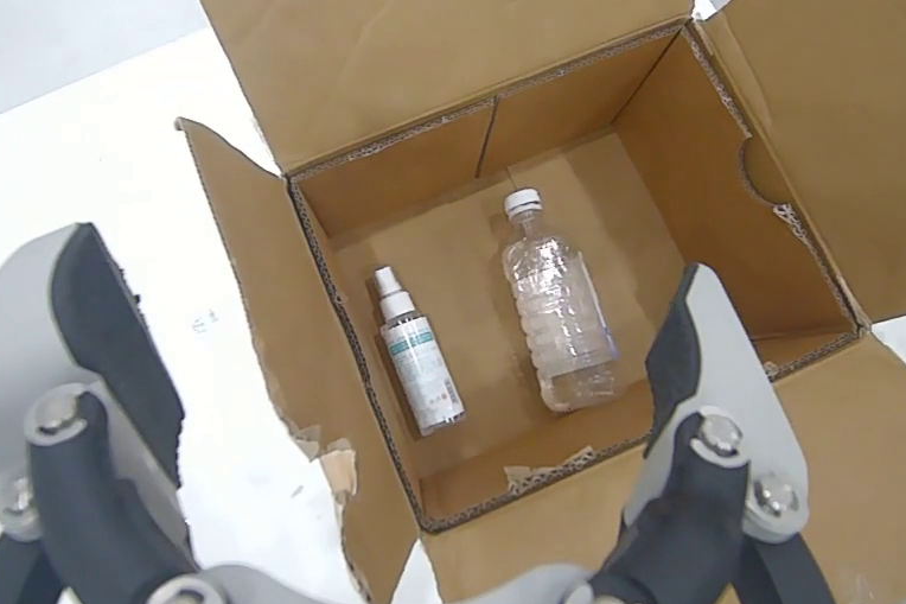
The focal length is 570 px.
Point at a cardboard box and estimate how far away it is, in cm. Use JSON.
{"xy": [835, 144], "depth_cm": 34.2}
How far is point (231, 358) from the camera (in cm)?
50.1
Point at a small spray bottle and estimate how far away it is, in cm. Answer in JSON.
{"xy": [408, 339], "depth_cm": 46.2}
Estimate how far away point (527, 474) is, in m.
0.34
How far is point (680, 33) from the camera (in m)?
0.40
